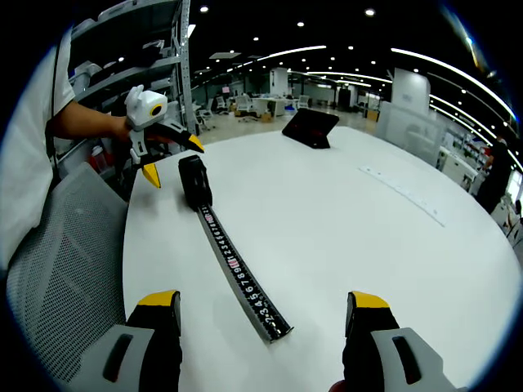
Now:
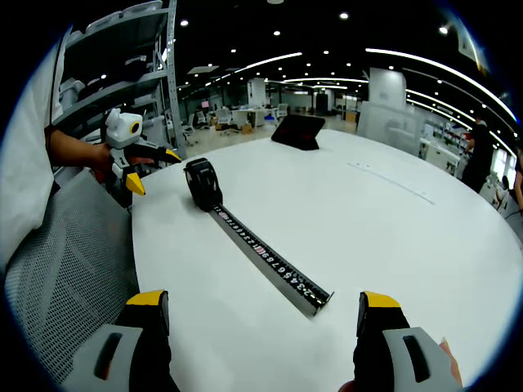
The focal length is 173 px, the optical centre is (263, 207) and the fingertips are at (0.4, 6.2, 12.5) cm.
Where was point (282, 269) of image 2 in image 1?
[250, 289]
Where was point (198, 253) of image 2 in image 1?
[179, 255]
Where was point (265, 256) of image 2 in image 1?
[237, 271]
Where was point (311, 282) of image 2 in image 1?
[275, 309]
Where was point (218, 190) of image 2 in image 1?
[208, 189]
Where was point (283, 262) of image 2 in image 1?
[253, 281]
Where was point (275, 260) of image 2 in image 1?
[246, 278]
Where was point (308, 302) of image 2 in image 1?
[266, 330]
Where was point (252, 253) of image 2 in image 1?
[225, 266]
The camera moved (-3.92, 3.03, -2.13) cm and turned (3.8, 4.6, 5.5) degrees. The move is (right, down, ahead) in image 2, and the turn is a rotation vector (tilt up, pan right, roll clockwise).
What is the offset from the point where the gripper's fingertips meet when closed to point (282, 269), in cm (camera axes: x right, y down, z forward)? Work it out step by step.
In image 1: (250, 289)
Lens distortion: small
Corrected for the turn = (250, 289) rotated by (-3.8, -4.6, -5.5) degrees = (244, 306)
Disparity in x = 244 - 282 = -38 px
Pixels from centre = 244 - 263 = -19 px
Depth = (focal length * move right - pixels from centre * move ahead) / disparity = (173 * (-3.92) - (-19) * (-2.13)) / (-38) = (-678.16 - 40.47) / (-38) = -718.63 / (-38) = 18.9 cm
Right of the camera: about 2.1 cm
Down from the camera: about 7.2 cm
From the fingertips = (right, down, depth) - fingertips = (2.1, 7.2, 18.9) - (0.4, 6.2, 12.5) = (1.7, 1.0, 6.4) cm
Between the fingers? no
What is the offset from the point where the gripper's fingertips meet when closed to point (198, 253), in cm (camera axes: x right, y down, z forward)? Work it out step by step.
In image 1: (179, 255)
Lens distortion: too large to triangulate
Estimated depth: about 22.1 cm
Right of the camera: about -8.9 cm
Down from the camera: about 6.4 cm
From the fingertips = (right, down, depth) - fingertips = (-8.9, 6.4, 22.1) - (0.4, 6.2, 12.5) = (-9.3, 0.2, 9.6) cm
Between the fingers? no
